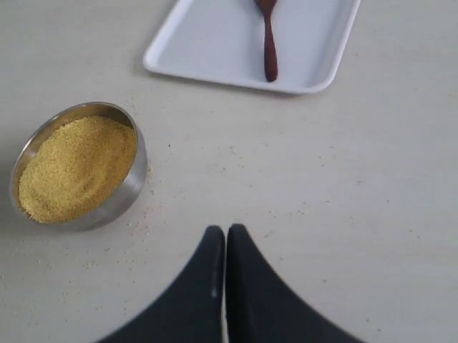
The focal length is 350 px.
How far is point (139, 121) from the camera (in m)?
0.446
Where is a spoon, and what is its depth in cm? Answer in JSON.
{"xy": [273, 74], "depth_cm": 41.6}
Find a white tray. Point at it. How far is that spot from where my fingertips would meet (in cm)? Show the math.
Where the fingertips would meet: at (226, 250), depth ≈ 12.0 cm
White tray: at (209, 39), depth ≈ 48.6 cm
Ahead = object depth − fingertip depth = 48.6 − 12.0 = 36.6 cm
Right of the fingertips ≈ -2.5 cm
Down from the fingertips ≈ -19.3 cm
Total distance = √(ahead² + right² + down²) = √(36.6² + (-2.5)² + (-19.3)²) = 41.5 cm
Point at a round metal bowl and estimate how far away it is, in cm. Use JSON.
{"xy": [122, 199], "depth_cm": 33.0}
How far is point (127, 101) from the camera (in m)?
0.469
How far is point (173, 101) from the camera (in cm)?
44.8
